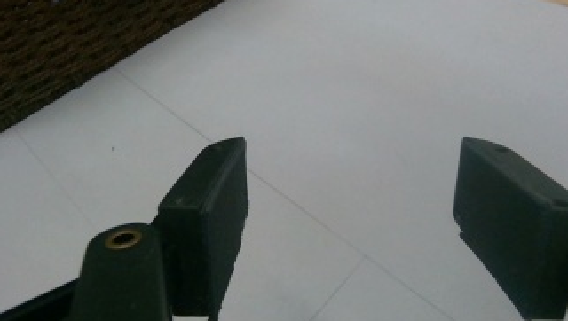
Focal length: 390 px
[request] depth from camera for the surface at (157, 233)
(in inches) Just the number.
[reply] 2.8
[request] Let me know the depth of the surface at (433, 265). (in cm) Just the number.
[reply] 19.9
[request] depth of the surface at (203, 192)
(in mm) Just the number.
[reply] 77
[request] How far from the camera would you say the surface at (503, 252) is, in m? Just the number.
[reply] 0.080
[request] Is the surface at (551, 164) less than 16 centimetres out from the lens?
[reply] no
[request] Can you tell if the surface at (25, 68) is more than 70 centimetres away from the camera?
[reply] no
